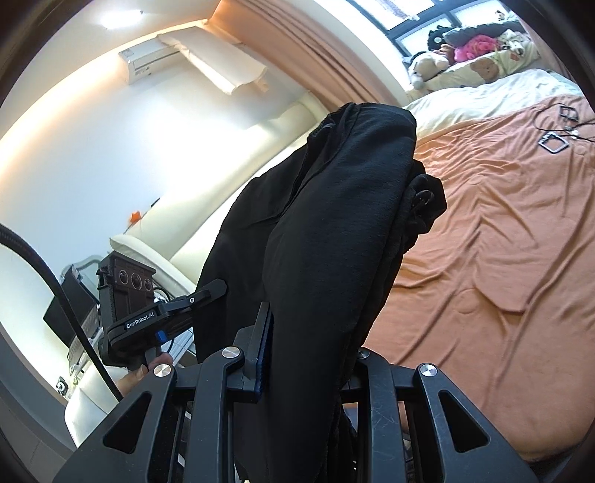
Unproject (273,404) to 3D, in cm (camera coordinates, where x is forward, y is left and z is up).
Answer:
(7.3, 0.8, -5.7)

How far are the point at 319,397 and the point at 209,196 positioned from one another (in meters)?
1.178

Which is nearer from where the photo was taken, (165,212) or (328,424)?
(328,424)

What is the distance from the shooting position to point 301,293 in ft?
0.260

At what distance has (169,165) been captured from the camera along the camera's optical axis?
108.5 cm

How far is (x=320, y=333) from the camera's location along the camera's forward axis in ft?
0.233

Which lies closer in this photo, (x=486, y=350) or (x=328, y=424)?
(x=328, y=424)

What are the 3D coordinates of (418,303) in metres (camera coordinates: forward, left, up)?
(0.322, -0.190, -0.084)

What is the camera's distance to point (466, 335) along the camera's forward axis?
0.223 m

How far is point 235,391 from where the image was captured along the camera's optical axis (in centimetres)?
6.3

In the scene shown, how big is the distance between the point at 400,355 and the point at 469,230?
9.24 inches

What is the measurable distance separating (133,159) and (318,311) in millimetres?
1365

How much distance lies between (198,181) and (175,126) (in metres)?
0.420

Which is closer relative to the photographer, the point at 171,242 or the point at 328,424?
the point at 328,424

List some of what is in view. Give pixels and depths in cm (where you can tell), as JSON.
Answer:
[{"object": "white headboard", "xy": [208, 219], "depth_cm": 109.9}, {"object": "bedspread", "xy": [502, 242]}]

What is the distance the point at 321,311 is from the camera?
0.074 meters

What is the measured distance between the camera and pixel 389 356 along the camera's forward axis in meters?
0.294

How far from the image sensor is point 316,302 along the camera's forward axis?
0.247 feet
